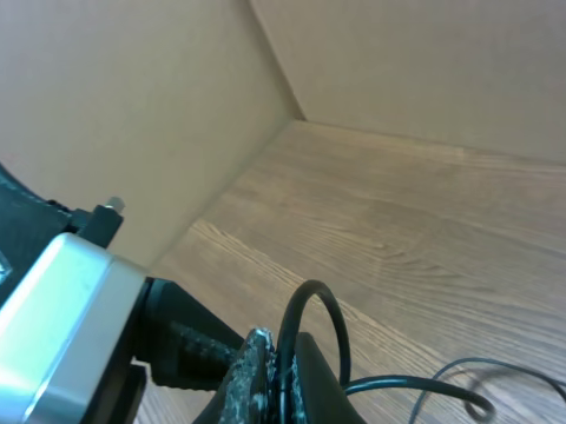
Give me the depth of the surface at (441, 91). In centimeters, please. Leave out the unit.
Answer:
66.0
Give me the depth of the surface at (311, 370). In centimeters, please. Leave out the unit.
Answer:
7.1
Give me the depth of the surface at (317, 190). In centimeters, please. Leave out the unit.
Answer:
82.8
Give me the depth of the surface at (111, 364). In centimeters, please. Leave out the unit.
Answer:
8.8
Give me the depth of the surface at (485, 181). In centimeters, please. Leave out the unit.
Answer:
64.8
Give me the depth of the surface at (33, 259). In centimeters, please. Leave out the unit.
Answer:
9.7
